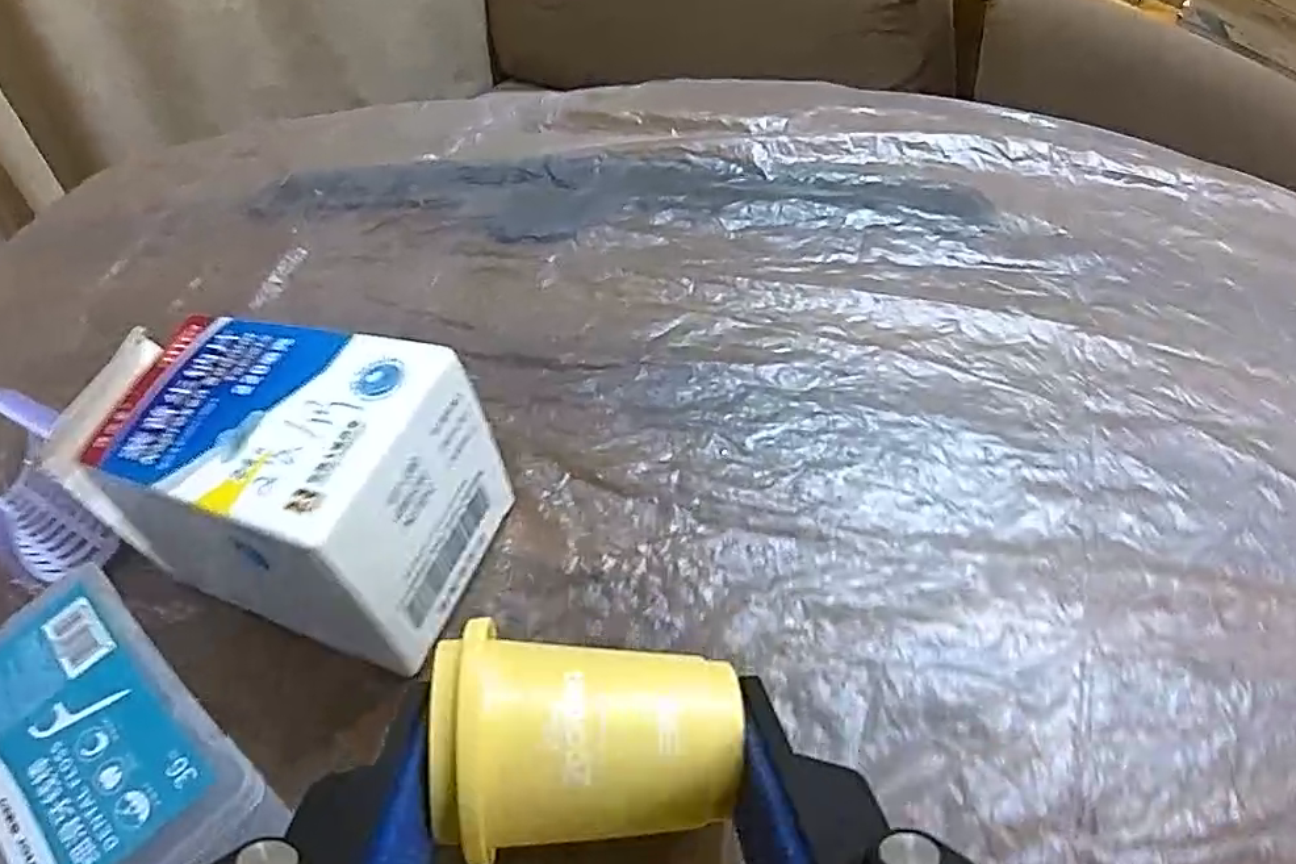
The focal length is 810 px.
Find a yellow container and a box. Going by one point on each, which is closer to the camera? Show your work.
Yellow container: at (550, 741), depth ≈ 10.1 cm
Box: at (324, 479), depth ≈ 13.3 cm
Comparison: 10.1 < 13.3
Closer: yellow container
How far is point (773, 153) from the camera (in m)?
0.250
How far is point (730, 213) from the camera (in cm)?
23.4
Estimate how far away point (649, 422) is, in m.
0.190
